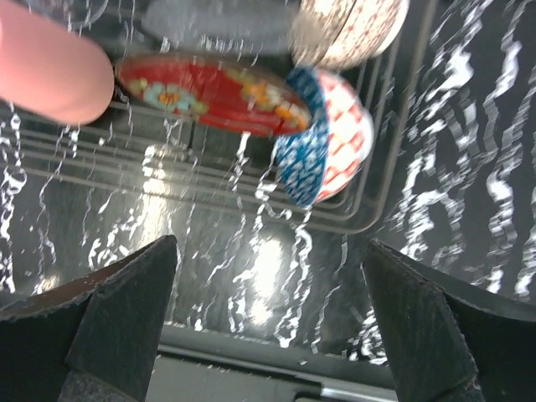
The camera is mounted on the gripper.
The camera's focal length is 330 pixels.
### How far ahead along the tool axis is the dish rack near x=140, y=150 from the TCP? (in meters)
about 0.200 meters

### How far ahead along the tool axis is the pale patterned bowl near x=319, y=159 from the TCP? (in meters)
about 0.104 meters

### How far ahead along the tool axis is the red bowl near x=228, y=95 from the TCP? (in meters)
about 0.168 meters

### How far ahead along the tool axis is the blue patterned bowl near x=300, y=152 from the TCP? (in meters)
about 0.147 meters

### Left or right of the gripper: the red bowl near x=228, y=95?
left

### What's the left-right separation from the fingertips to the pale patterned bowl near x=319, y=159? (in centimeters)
3.8 centimeters to the right

